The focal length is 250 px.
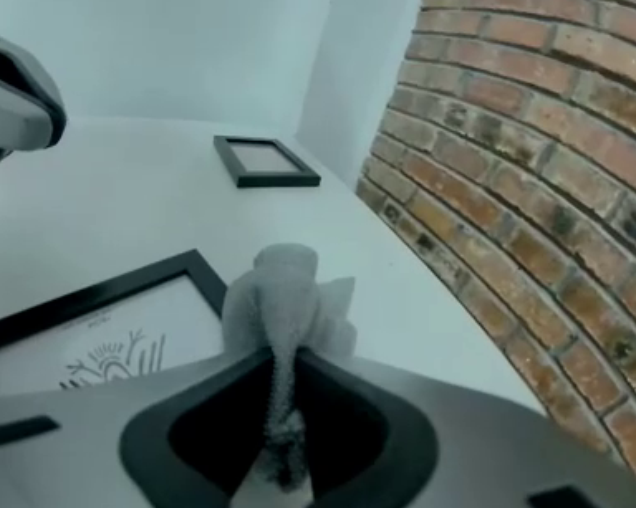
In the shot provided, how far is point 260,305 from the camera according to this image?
118 millimetres

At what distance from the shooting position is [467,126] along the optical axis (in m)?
0.38

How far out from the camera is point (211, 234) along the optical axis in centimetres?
19.0

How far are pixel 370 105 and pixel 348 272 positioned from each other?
1.584 ft

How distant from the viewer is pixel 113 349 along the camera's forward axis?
9.5cm

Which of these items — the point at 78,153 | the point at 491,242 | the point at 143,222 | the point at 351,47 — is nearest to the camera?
the point at 143,222

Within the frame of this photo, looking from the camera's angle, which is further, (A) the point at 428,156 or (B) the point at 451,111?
(A) the point at 428,156

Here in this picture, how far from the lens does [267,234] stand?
8.41 inches

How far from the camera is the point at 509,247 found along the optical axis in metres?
0.35

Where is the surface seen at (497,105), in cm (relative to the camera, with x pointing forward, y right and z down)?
(32.4, 29.9, -22.8)

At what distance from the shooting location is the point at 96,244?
5.42 inches

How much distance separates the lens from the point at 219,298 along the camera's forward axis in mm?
138

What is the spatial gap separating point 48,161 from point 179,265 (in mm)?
258

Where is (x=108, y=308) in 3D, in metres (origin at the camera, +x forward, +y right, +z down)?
(0.107, -0.112, 0.033)

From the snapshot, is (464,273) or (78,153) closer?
(78,153)

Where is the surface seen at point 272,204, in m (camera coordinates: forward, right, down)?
(0.256, -0.048, -0.052)

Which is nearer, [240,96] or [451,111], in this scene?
[451,111]

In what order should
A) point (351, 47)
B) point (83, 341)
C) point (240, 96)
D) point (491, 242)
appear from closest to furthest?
point (83, 341), point (491, 242), point (351, 47), point (240, 96)

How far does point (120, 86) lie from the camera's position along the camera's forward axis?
0.36m

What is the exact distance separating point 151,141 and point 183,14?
0.34m

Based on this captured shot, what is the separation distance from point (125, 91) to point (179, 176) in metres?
0.40

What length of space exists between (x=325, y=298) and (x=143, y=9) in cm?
64.3

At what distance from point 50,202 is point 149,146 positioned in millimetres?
176
